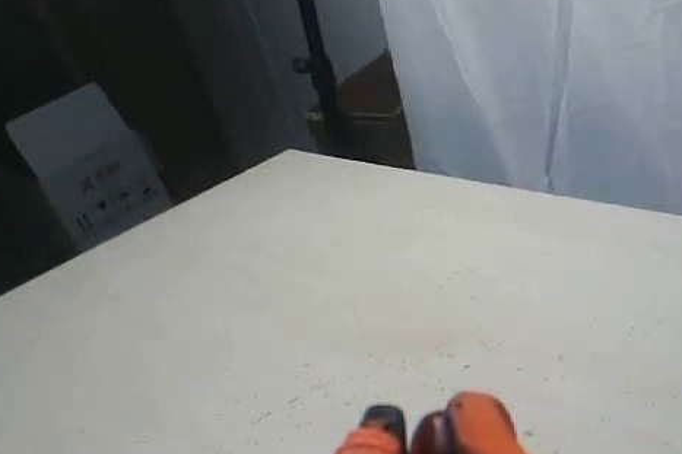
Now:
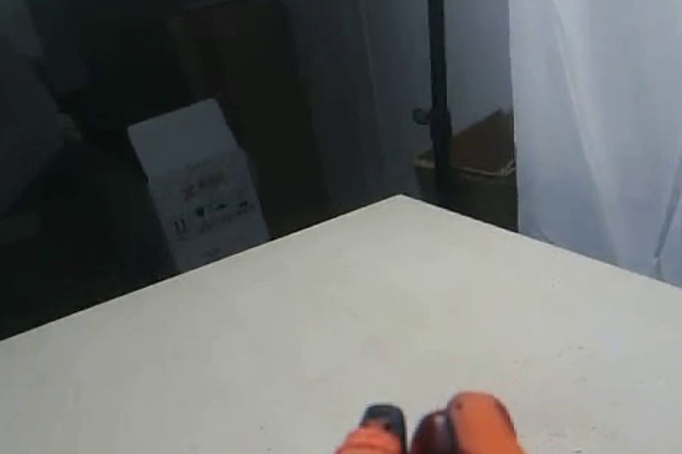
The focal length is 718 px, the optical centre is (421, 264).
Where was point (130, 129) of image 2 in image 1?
[9, 126]
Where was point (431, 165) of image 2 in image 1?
[321, 116]
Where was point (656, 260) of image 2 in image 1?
[547, 174]
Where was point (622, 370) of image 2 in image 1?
[509, 281]
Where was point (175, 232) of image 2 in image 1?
[79, 228]
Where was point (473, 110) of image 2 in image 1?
[359, 56]
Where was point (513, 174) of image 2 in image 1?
[401, 112]
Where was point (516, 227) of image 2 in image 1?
[412, 164]
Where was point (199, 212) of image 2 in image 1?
[101, 205]
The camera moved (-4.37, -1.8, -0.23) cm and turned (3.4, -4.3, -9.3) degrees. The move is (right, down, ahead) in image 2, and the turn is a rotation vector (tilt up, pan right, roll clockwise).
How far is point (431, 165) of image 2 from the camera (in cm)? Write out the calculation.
In image 1: (321, 116)
Lens distortion: small
Without the rotation = (321, 116) rotated by (-3.4, 4.3, 9.3) degrees = (397, 151)
Parallax in x = 397 − 431 = -34 px
Pixels from centre = 397 − 421 = -24 px
Depth = (focal length × move right − pixels from centre × move ahead) ÷ parallax = (718 × (-4.37) − (-24) × (-0.23)) ÷ (-34) = (-3137.66 − 5.52) ÷ (-34) = -3143.18 ÷ (-34) = 92.4 cm
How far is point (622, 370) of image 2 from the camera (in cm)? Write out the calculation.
In image 1: (509, 281)
Lens distortion: small
Without the rotation = (509, 281) rotated by (-3.4, 4.3, 9.3) degrees = (557, 343)
Parallax in x = 557 − 622 = -65 px
Pixels from centre = 557 − 421 = 136 px
Depth = (focal length × move right − pixels from centre × move ahead) ÷ parallax = (718 × (-4.37) − 136 × (-0.23)) ÷ (-65) = (-3137.66 − (-31.28)) ÷ (-65) = -3106.38 ÷ (-65) = 47.8 cm
